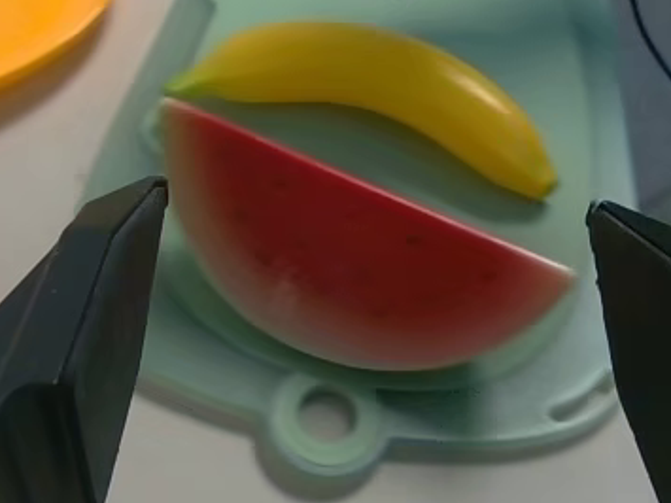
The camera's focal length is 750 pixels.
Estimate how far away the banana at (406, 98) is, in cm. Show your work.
Real size ≈ 13.9 cm
Edges: (220, 45), (540, 137)
Size in the image = sqrt((540 - 220)^2 + (137 - 45)^2) = 333 px
Distance from the camera = focal length * real size / size in the image = 750 * 13.9 / 333 = 31.3 cm
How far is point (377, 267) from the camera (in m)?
0.22
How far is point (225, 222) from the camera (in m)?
0.23
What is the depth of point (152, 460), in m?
0.23
